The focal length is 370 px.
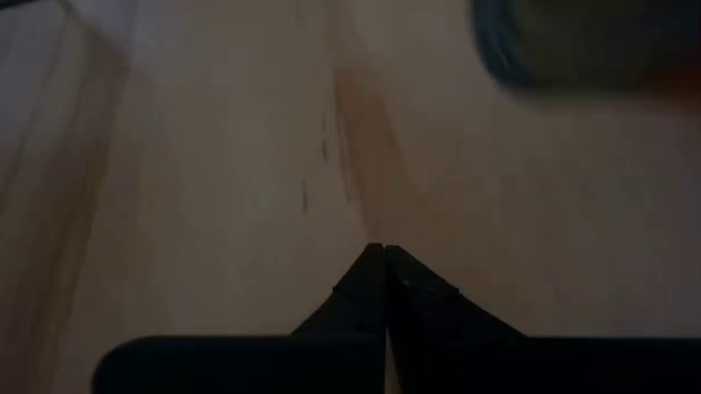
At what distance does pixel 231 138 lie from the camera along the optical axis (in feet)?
0.540

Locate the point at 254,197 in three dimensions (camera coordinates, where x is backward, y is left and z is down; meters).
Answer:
(-0.148, 0.039, 0.000)

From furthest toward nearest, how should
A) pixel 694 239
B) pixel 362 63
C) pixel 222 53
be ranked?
pixel 222 53, pixel 362 63, pixel 694 239

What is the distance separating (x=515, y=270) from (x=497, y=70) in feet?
0.292

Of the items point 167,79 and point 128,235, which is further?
point 167,79

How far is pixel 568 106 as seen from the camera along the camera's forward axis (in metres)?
0.142

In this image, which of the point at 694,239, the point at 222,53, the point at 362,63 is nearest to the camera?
the point at 694,239

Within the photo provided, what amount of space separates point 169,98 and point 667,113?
0.217 meters

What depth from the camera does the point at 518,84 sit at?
15.2 centimetres

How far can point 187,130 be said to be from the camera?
0.562 feet

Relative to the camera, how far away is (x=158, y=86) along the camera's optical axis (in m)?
0.190

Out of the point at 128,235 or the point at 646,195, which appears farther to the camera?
the point at 128,235

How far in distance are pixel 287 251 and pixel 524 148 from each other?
0.097 m

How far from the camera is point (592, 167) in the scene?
5.09 inches

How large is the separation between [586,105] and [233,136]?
0.147 m

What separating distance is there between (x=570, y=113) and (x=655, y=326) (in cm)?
8.0

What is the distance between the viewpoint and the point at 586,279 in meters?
0.113

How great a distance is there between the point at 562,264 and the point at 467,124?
0.209 ft

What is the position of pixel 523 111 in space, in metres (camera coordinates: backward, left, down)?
(-0.146, -0.070, -0.035)

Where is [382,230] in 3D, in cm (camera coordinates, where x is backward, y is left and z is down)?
(-13.2, -1.1, 1.2)

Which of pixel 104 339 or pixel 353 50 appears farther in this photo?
pixel 353 50

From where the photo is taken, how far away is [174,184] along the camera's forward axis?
158 mm

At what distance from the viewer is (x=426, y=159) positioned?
14.3 cm
